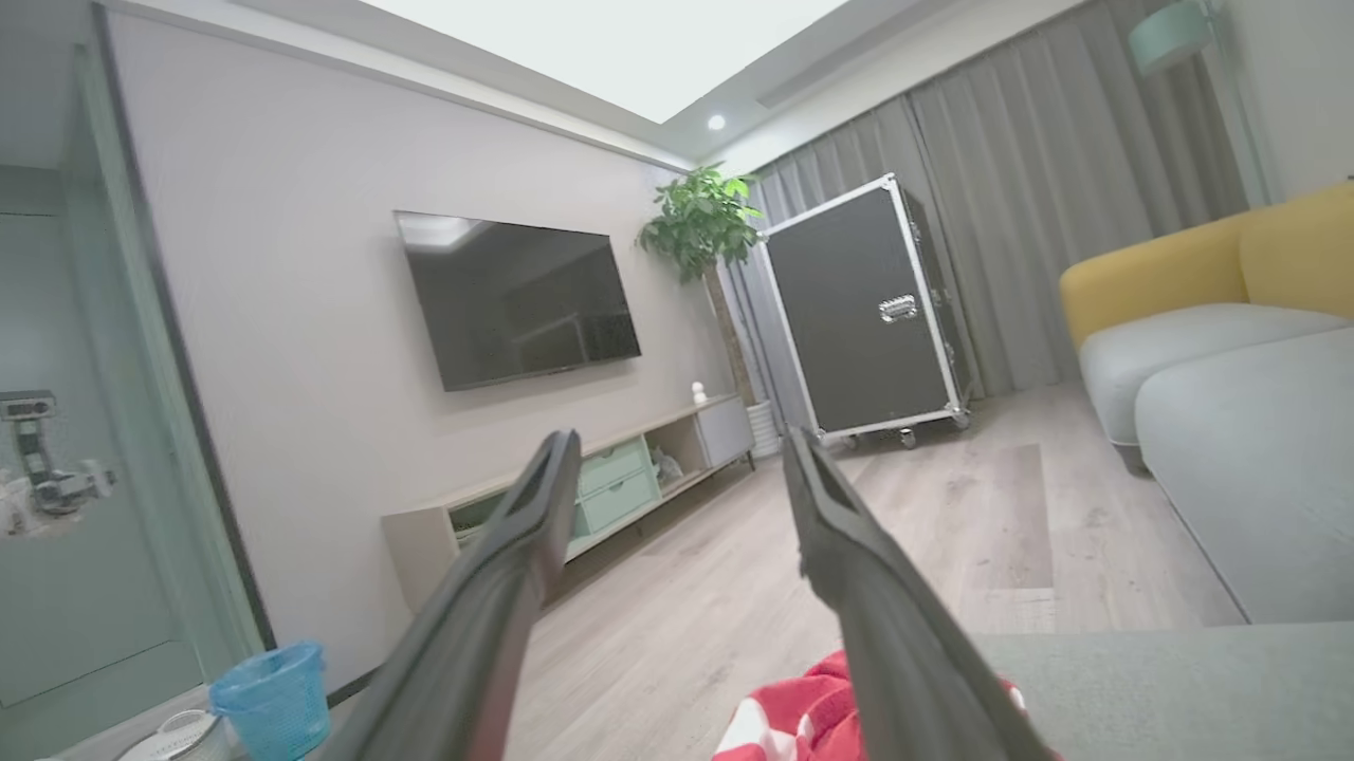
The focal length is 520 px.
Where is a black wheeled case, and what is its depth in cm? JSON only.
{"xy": [861, 313], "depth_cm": 259.0}
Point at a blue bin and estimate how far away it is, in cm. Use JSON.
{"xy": [272, 702], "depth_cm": 126.6}
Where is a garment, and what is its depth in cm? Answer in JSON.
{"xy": [787, 718], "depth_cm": 32.4}
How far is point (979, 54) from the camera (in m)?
3.054
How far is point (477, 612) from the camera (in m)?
0.068
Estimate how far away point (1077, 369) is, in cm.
303.9
